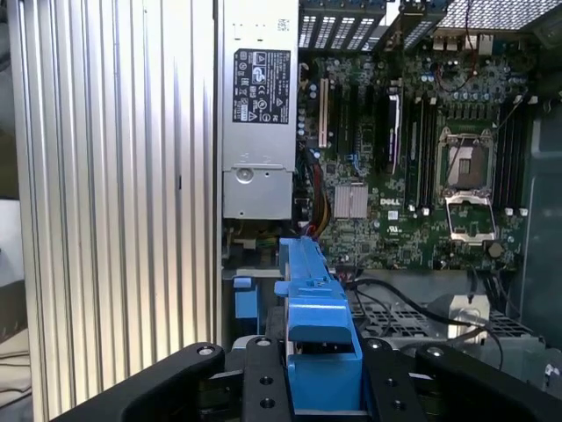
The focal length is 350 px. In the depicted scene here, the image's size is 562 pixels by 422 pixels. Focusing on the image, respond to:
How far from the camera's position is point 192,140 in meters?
0.494

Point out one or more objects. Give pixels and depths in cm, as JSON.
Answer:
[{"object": "blue bracket", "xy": [312, 317], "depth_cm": 11.3}]

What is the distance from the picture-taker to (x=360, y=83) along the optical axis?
0.460 metres

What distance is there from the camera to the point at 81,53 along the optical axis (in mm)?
469

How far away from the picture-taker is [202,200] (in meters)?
0.502

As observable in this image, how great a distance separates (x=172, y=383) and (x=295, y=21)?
307 mm

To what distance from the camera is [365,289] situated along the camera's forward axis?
49.8 centimetres

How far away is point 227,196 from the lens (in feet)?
1.061

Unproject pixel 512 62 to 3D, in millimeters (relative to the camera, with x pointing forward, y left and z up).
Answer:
(461, -311, 205)

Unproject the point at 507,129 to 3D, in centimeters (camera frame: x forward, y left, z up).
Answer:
(47.1, -31.0, 11.8)

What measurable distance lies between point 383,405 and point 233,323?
28.5 centimetres

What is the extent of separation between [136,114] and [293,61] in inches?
10.70

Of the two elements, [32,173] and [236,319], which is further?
[32,173]

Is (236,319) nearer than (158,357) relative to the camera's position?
Yes

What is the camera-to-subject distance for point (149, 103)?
0.484 metres

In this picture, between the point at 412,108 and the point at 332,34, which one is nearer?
the point at 332,34

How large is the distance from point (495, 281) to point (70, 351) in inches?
25.19

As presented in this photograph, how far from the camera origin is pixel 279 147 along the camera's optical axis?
320 mm
